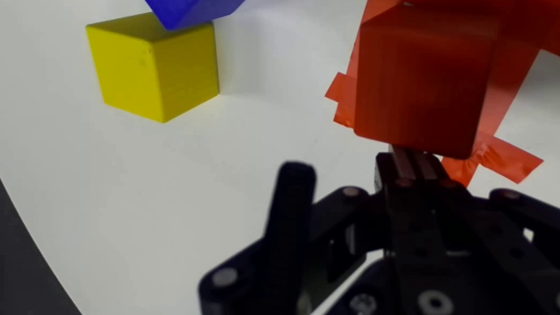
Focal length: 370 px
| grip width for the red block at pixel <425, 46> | 4.8 centimetres. |
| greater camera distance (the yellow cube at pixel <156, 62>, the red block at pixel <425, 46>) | The yellow cube. |
